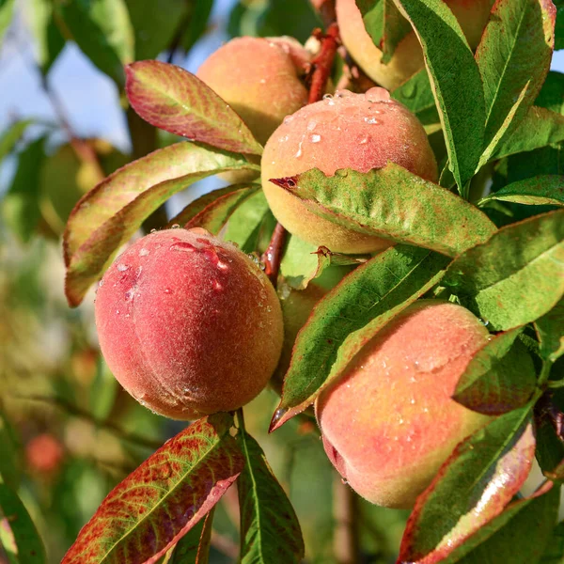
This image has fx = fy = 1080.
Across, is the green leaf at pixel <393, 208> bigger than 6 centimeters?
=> Nope
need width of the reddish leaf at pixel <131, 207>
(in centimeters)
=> Approx. 2.2 centimeters
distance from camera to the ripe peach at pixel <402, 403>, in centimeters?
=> Approx. 33.8 centimeters
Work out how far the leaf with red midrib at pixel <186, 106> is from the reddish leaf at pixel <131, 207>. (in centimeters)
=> Approx. 4.6 centimeters
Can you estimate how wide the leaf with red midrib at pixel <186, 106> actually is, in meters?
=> Approx. 0.024 meters
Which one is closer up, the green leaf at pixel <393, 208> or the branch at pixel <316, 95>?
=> The green leaf
